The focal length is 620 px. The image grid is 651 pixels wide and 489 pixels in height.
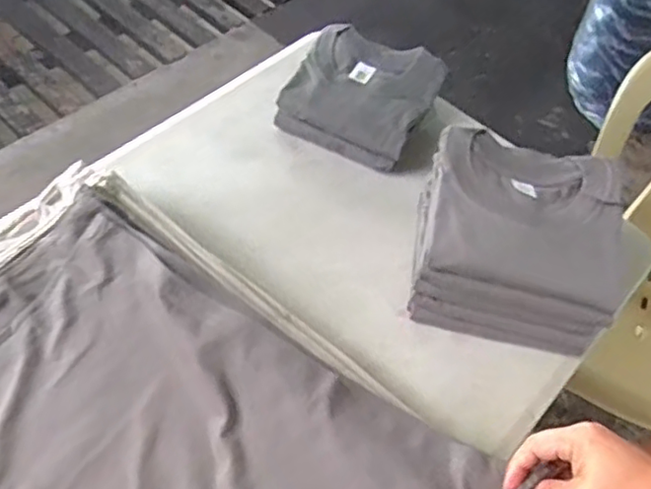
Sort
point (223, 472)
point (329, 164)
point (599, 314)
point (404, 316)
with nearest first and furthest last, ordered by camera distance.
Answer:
point (223, 472)
point (599, 314)
point (404, 316)
point (329, 164)

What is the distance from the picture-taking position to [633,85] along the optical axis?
1203 mm

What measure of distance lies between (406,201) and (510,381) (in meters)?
0.257

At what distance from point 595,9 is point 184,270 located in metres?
1.898

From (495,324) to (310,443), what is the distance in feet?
0.857

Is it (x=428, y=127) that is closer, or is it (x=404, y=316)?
(x=404, y=316)

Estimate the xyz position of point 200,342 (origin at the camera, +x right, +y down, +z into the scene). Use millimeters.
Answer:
(-116, 91, 573)

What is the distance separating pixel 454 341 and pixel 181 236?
1.062ft

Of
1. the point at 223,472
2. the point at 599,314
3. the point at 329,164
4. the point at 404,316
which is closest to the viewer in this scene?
the point at 223,472

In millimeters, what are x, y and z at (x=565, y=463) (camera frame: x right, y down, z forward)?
(196, 179, 505)

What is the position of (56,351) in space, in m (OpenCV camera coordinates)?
(-0.258, 0.103, 0.593)

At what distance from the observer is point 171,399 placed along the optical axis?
565 mm

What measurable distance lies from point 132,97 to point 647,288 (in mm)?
1619

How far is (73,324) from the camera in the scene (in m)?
0.605

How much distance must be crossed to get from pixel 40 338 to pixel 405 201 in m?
0.455

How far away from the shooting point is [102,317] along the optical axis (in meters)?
0.607

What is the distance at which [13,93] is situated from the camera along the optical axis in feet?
6.746

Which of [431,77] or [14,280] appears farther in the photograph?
[431,77]

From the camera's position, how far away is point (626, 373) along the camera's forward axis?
3.588 ft

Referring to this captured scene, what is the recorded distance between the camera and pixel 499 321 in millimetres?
678

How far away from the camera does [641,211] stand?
126.1cm

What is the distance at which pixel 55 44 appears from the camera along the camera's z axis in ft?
7.334
